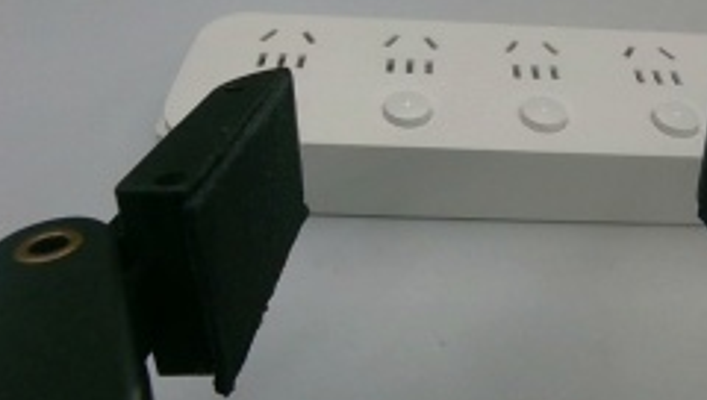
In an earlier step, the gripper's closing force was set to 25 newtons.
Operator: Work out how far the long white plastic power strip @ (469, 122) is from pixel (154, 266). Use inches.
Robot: ~5.1 inches
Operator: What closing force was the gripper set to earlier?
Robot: The gripper's closing force was set to 25 newtons.
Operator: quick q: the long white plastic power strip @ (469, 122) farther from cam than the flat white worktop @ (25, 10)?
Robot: no
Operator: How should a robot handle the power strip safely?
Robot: Grip it by its plastic sides and keep metal parts away from the socket slots.
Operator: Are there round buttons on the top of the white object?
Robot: Yes, there are.
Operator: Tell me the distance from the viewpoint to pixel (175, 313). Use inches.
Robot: ~3.2 inches
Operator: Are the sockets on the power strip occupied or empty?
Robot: The visible sockets are empty, with nothing plugged in.
